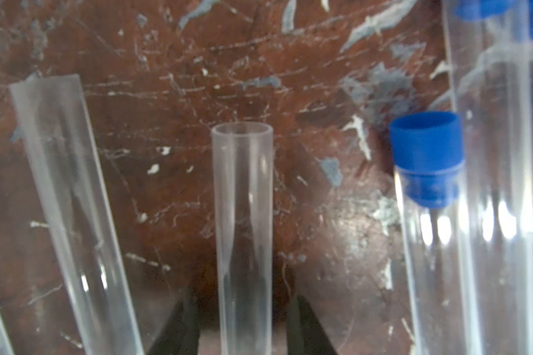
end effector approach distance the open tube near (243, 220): 1 centimetre.
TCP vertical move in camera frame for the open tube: Up.
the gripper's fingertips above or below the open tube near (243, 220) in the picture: Below.
